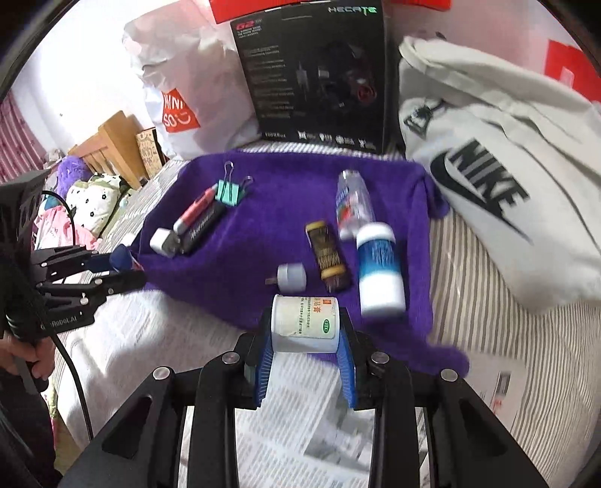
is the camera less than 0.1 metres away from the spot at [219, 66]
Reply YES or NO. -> NO
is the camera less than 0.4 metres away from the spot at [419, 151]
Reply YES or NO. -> YES
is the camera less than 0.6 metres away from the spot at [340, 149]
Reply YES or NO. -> YES
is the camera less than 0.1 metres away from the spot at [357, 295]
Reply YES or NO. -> NO
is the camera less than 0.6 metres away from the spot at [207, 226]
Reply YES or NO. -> YES
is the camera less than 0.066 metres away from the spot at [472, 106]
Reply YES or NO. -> NO
